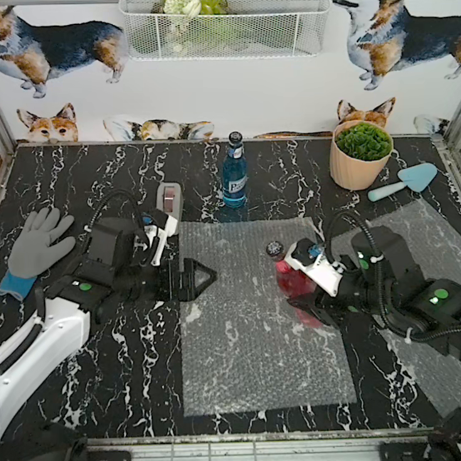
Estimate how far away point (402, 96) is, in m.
1.195
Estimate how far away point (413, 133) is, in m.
1.286
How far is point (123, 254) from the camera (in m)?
0.676
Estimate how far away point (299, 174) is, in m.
1.174
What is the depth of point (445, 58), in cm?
110.9
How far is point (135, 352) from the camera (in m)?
0.885
